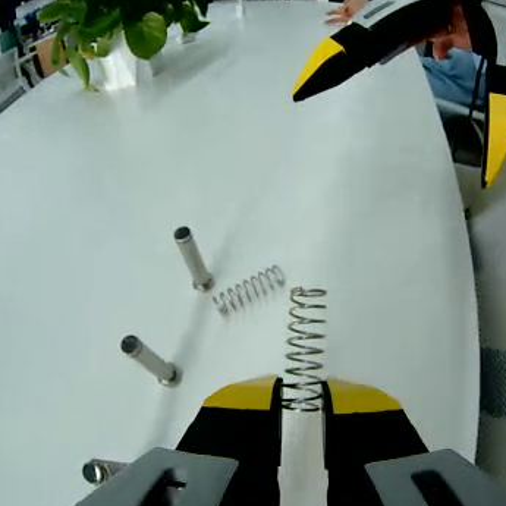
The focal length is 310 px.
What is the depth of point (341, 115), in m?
0.386
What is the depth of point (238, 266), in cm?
23.7
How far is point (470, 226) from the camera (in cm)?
27.1
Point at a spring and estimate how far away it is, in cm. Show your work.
Position in the image: (260, 285)
Opposite edges: (218, 307), (282, 272)
Size in the image = √((282 - 218)² + (307 - 272)²) = 73 px
Actual size ≈ 5.4 cm
Distance = focal length · actual size / size in the image = 310 · 5.4 / 73 = 22.9 cm
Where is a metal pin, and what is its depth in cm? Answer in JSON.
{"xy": [201, 276], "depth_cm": 21.3}
